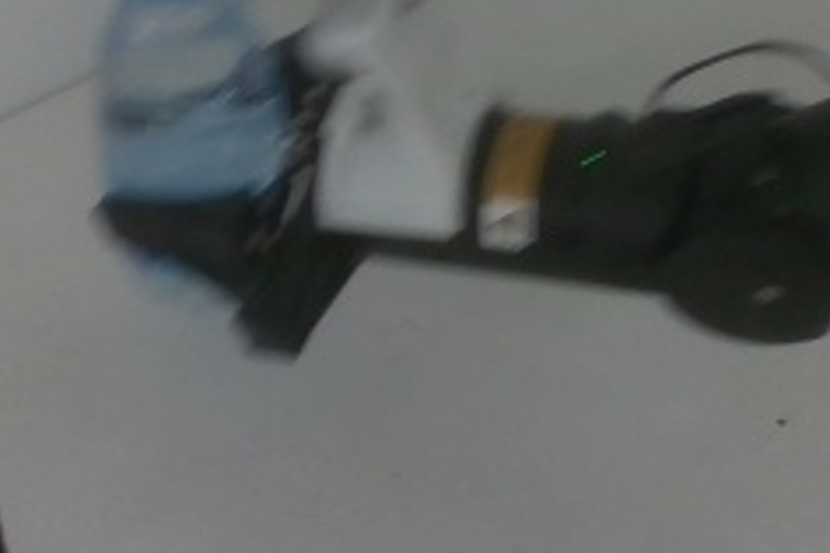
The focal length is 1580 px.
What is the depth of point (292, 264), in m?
0.552
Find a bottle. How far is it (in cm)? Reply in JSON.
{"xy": [190, 75], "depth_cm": 54.7}
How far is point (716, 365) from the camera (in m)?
0.639
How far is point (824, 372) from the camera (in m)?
0.635
